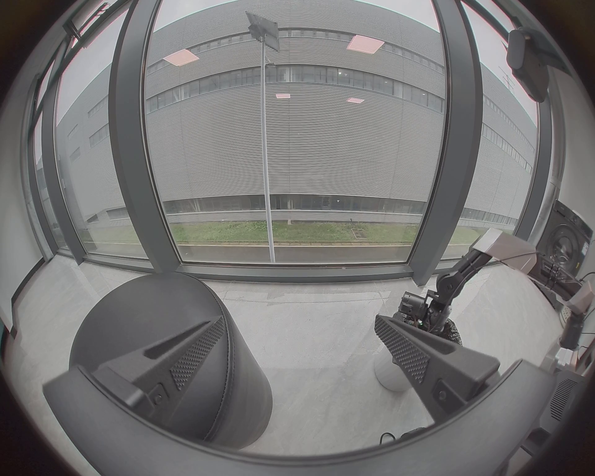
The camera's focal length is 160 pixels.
1. the depth at the spot at (276,185) (m)? A rough figure will do. Digits only.
0.62
2. Find the distance between the spot at (364,313) and the camera. Measure in m. A rough figure will do. Digits only.
0.65
3. Of the two, the spot at (368,295) and the spot at (209,175), which one is farther back?
spot at (368,295)
